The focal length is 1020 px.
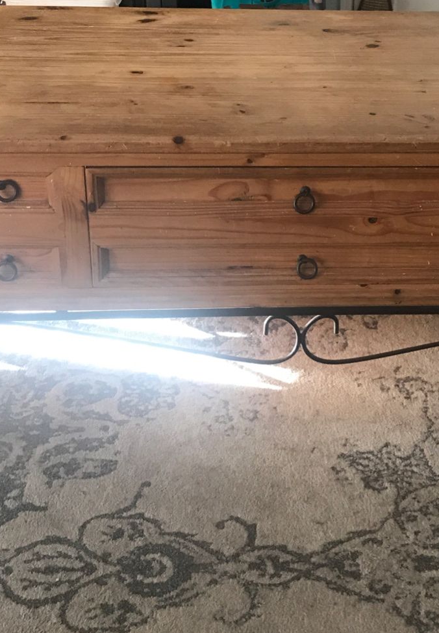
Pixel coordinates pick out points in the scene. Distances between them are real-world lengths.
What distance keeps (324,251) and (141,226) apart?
30 centimetres

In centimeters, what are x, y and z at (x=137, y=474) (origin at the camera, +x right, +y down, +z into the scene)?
(-13, 26, 173)

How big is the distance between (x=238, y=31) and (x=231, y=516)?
3.16 ft

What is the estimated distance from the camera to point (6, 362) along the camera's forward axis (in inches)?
80.4

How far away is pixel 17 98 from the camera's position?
1694mm

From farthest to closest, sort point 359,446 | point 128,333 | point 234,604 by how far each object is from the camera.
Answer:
point 128,333
point 359,446
point 234,604

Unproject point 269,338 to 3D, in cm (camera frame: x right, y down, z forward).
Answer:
(10, 4, 210)

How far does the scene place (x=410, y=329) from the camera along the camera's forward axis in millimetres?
2116

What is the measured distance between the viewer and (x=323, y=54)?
1907 millimetres

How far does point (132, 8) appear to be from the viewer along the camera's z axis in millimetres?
2096

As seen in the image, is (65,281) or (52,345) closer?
(65,281)

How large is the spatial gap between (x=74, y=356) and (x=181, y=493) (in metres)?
0.47

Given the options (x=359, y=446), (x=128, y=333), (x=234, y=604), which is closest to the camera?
(x=234, y=604)

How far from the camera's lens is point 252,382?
1964 mm

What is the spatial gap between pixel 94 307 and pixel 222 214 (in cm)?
27

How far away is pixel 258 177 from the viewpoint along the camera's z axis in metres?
1.60

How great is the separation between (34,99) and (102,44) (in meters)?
0.31

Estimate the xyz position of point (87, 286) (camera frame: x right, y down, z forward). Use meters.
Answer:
(-0.21, -0.05, 1.70)

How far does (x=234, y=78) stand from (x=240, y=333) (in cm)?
57

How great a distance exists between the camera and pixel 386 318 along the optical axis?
7.14 ft

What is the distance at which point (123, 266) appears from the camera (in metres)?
1.69

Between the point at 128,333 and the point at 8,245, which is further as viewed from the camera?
the point at 128,333

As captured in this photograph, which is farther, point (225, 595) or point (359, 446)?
point (359, 446)
